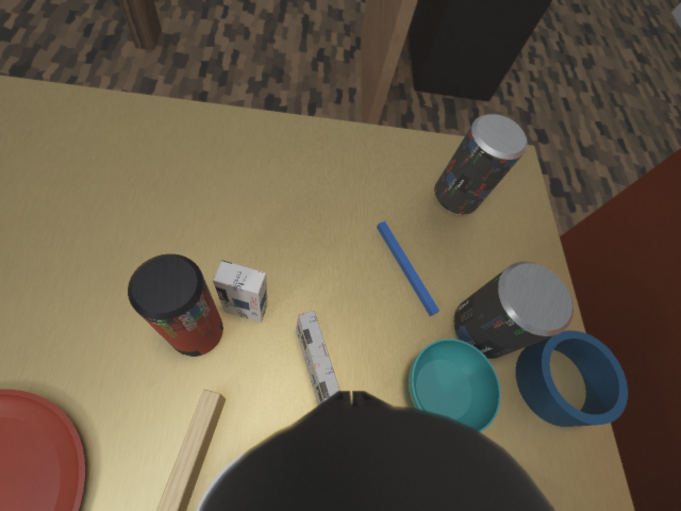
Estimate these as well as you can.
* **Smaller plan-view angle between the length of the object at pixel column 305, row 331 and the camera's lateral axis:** 71°
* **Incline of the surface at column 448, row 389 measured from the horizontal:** 0°
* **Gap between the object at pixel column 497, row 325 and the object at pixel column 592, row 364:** 1.4 cm
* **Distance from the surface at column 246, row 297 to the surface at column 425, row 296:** 20.9 cm
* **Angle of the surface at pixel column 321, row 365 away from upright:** 89°
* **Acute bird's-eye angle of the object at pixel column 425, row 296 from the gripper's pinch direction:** 63°
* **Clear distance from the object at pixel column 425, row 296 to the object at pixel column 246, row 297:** 16.5 cm
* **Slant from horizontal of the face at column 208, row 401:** 0°
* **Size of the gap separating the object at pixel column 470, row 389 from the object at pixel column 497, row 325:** 0.8 cm
